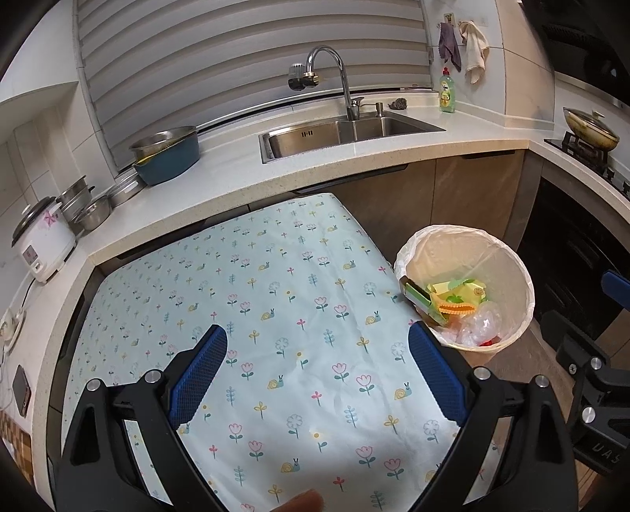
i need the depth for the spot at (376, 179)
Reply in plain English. The estimated depth of the spot at (376, 179) from the camera is 0.572 m.
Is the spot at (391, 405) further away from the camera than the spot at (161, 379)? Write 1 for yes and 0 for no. 1
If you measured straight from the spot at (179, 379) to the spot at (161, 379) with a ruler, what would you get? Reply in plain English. distance from the spot at (179, 379) to the spot at (161, 379) is roughly 0.007 m
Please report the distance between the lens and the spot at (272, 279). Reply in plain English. The picture puts the spot at (272, 279) at a depth of 0.364 m.
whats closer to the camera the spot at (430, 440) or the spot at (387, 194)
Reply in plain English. The nearer to the camera, of the spot at (430, 440) and the spot at (387, 194), is the spot at (430, 440).
